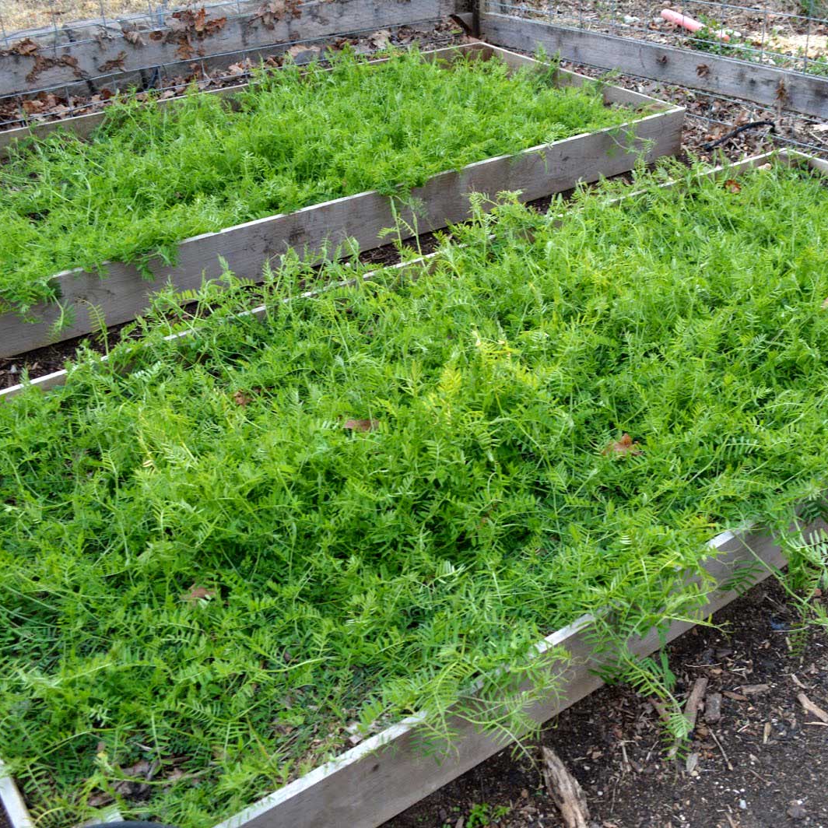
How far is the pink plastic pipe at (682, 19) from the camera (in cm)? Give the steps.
Edges: (660, 11), (702, 29)
Real size ≈ 33.7 cm
Size in pixels = √((702 − 660)² + (29 − 11)²) = 46 px
Focal length ≈ 880 px
Distance from the camera = focal length × real size / size in pixels = 880 × 33.7 / 46 = 644.7 cm
